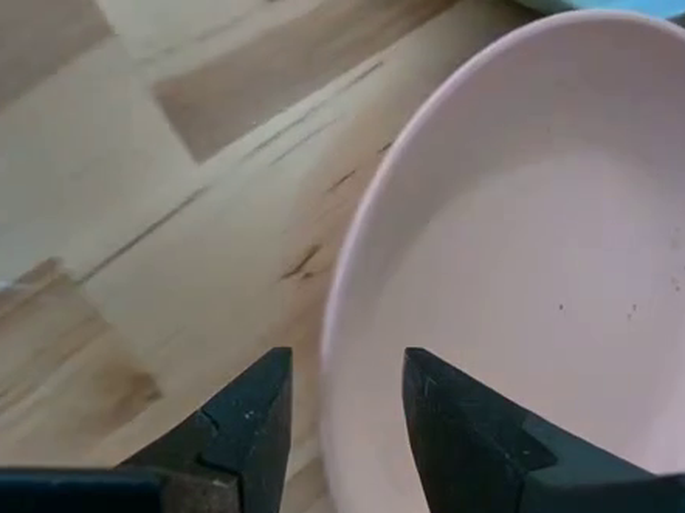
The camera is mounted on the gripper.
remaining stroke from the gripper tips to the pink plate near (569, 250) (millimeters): 76
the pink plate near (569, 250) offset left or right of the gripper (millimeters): 83 right
